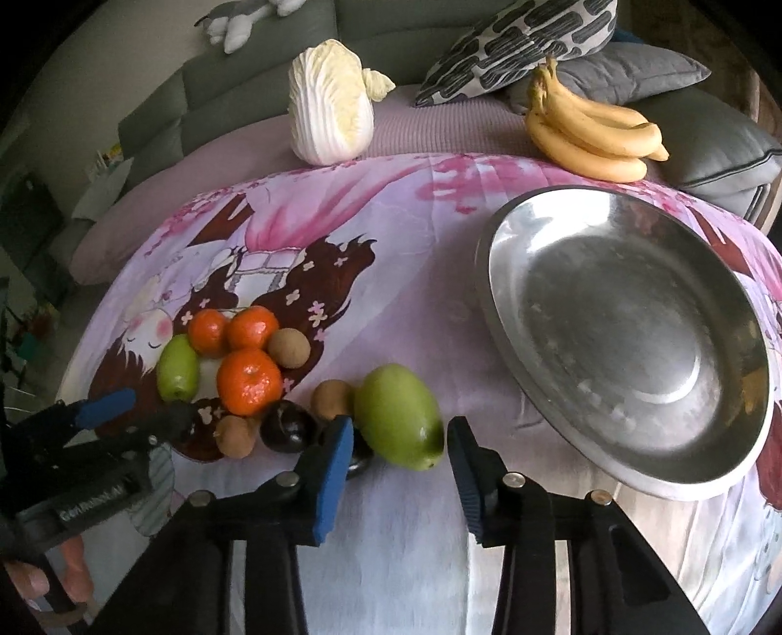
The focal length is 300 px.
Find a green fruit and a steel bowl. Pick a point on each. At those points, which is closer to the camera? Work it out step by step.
Green fruit: at (397, 413), depth ≈ 12.6 cm
Steel bowl: at (625, 329), depth ≈ 15.4 cm
Depths: 12.6 < 15.4
Closer to the camera: green fruit
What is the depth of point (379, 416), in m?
0.128
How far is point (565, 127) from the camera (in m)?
0.221
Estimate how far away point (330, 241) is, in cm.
24.3
